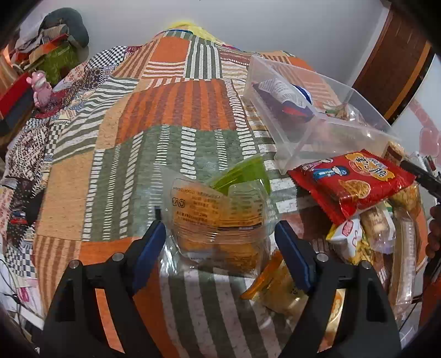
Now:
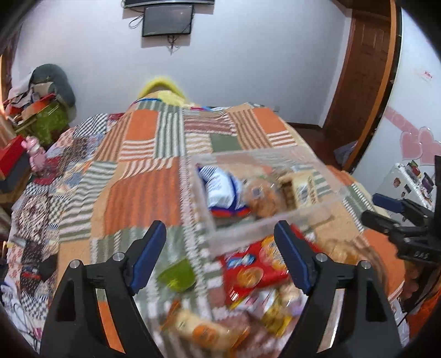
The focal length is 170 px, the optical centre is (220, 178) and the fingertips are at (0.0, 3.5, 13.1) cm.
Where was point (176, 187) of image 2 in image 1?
[223, 94]
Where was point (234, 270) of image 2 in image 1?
[331, 178]
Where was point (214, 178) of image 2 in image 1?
[281, 82]
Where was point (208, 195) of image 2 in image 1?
[275, 97]
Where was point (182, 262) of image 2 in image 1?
[255, 162]
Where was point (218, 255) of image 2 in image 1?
[290, 168]
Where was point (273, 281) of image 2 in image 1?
[384, 192]
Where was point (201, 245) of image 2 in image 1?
[264, 156]
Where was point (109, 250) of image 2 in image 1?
[121, 159]
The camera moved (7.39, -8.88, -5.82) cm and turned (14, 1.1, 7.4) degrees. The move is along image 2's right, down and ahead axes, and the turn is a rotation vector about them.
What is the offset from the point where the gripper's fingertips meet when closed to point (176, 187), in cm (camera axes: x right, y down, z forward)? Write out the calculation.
Same point in image 1: (223, 94)
Lens distortion: too large to triangulate
Depth ≈ 33.4 cm
Right of the camera ≈ -8.9 cm
Down from the camera ≈ 1.9 cm
From the fingertips = (right, down, depth) - fingertips = (-8.9, 1.9, 33.4) - (0.0, 3.5, 13.1) = (-8.9, -1.6, 20.3) cm
Is that point where the fingertips would close? no
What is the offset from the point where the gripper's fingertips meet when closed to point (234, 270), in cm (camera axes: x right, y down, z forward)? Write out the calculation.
Same point in image 1: (331, 178)
Lens distortion: too large to triangulate
Depth ≈ 17.7 cm
Right of the camera ≈ 1.7 cm
Down from the camera ≈ 10.8 cm
From the fingertips = (right, down, depth) - fingertips = (1.7, 10.8, 17.7) - (0.0, 3.5, 13.1) = (1.7, 7.3, 4.6) cm
Is that point where the fingertips would close? no
